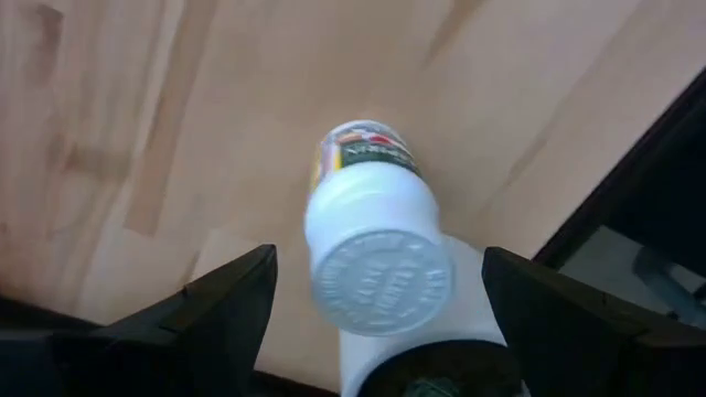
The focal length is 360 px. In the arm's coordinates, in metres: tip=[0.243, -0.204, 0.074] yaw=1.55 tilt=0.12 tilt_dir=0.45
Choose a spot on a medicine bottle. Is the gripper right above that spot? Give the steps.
Medicine bottle: at (375, 225)
Where the gripper would land: (383, 241)
Gap right in the image ≈ -0.003 m
Gap up in the image ≈ 0.005 m
Image right, in the arm's axes = (cos(yaw), sin(yaw)) = (cos(1.55), sin(1.55)) = (0.021, 1.000)
Image up, in the arm's axes = (-sin(yaw), cos(yaw)) = (-1.000, 0.021)
Move = gap right * image right + gap up * image up = -0.003 * (0.021, 1.000) + 0.005 * (-1.000, 0.021) = (-0.005, -0.003) m
Goal = tip + move = (0.243, -0.204) + (-0.005, -0.003) = (0.238, -0.207) m
Distance to move = sqrt((-0.005)^2 + (-0.003)^2) = 0.006 m
Lined up (within 0.02 m)? 0.006 < 0.02, so yes
